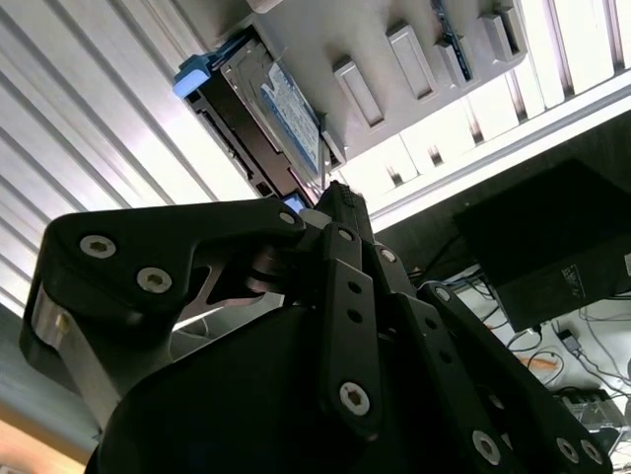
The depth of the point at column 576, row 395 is 1716 millimeters.
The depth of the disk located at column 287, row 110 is 239 millimeters.
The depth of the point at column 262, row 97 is 203 millimeters.
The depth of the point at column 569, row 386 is 1686 millimeters.
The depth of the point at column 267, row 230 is 103 millimeters.
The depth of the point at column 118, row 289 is 69 millimeters.
